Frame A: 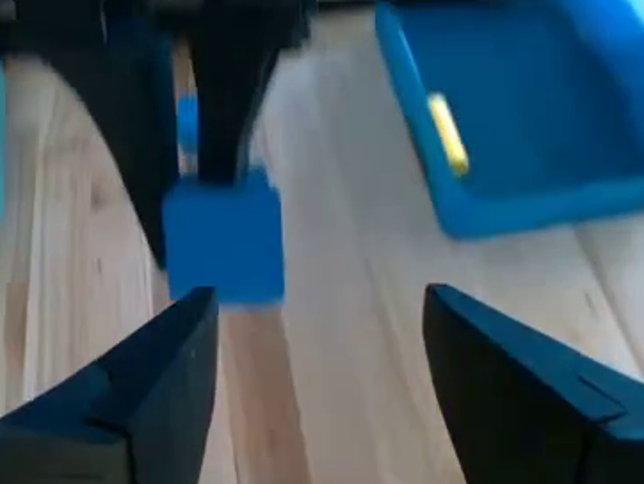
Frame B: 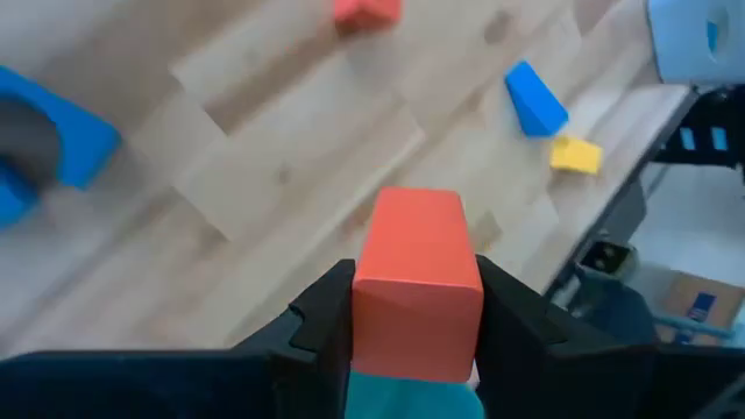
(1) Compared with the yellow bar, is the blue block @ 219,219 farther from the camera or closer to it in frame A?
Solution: Closer
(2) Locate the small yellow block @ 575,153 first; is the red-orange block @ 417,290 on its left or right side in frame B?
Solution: Left
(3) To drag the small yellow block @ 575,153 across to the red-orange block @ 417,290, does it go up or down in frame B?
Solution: Down
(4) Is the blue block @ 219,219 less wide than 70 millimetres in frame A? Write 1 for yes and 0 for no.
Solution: 1
